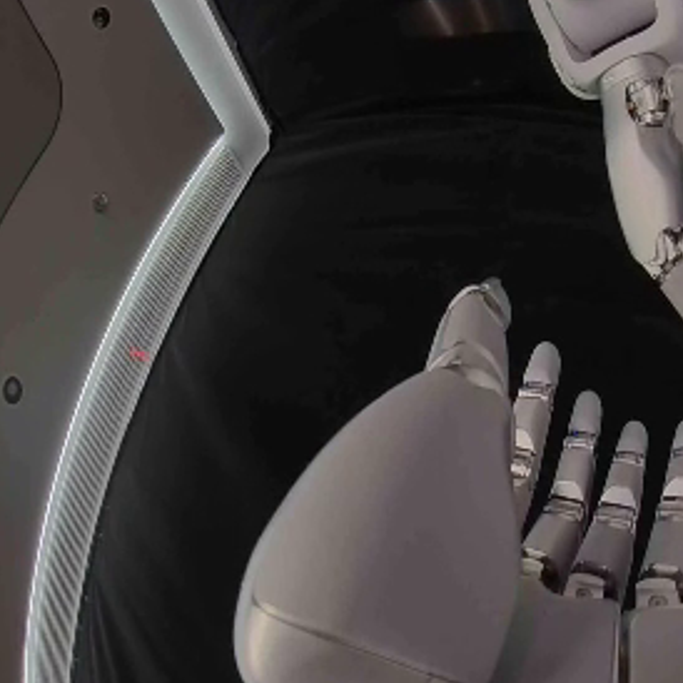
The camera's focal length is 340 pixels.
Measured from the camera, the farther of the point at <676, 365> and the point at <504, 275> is the point at <504, 275>.
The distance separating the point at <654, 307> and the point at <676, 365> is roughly 10 cm.
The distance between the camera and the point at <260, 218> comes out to 132 cm.
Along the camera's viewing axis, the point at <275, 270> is 111 cm out.
